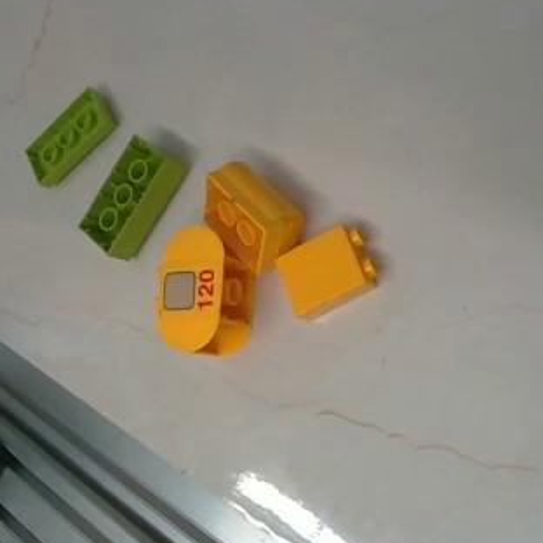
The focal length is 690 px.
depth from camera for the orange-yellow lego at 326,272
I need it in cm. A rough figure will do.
32 cm.
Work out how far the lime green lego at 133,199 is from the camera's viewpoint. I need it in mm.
383 mm.
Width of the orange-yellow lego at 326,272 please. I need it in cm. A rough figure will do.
4 cm.
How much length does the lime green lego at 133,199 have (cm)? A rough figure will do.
6 cm.
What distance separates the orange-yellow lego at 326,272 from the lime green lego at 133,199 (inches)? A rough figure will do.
5 in.
